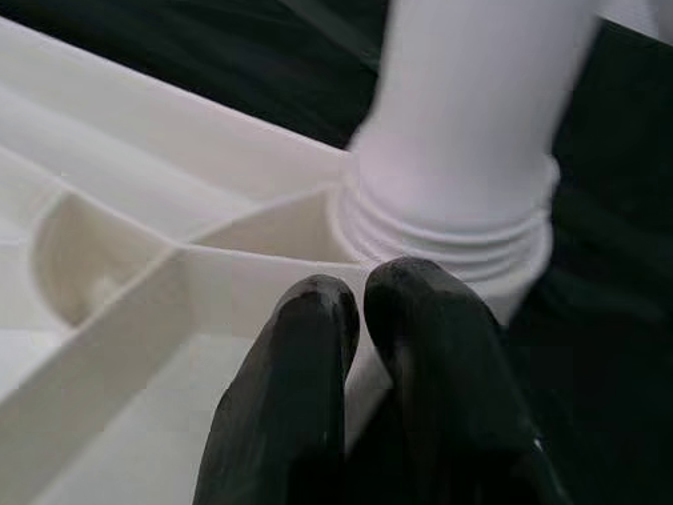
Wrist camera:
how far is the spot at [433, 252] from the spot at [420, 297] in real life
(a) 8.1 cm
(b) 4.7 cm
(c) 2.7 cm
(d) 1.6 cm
b
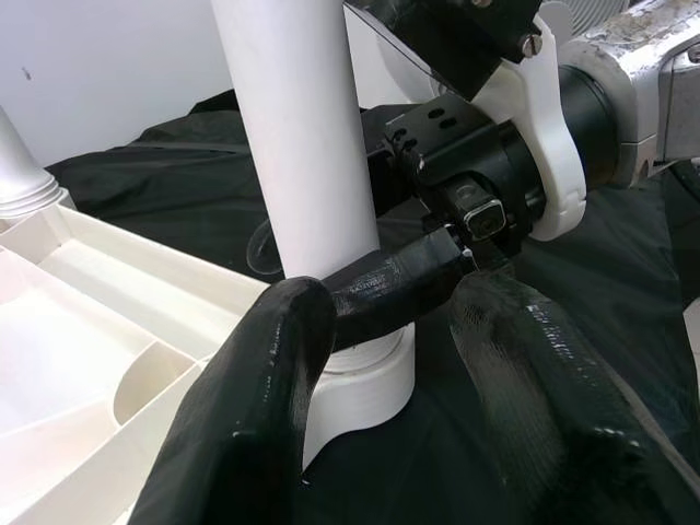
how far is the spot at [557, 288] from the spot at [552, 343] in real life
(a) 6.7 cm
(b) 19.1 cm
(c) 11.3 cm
b
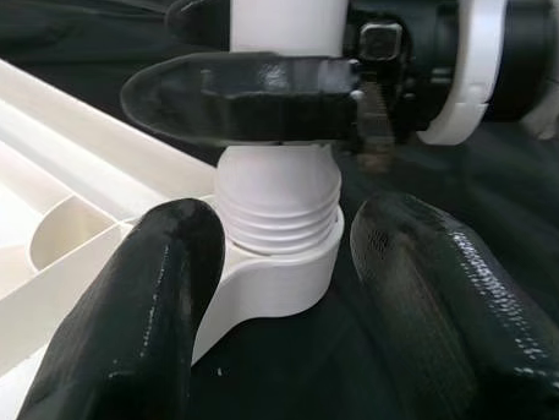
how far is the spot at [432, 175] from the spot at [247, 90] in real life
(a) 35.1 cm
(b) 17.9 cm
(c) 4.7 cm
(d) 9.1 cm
b
